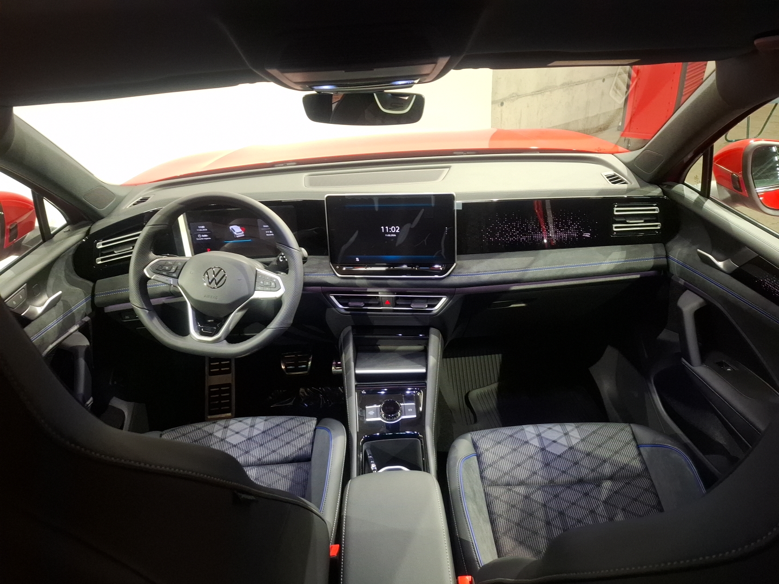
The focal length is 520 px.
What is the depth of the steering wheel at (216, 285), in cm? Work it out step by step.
Opposite edges: (129, 275), (302, 275)
Physical size ≈ 37.9 cm
Size in the image = 302 - 129 = 173 px
Distance from the camera = focal length * physical size / size in the image = 520 * 37.9 / 173 = 113.9 cm
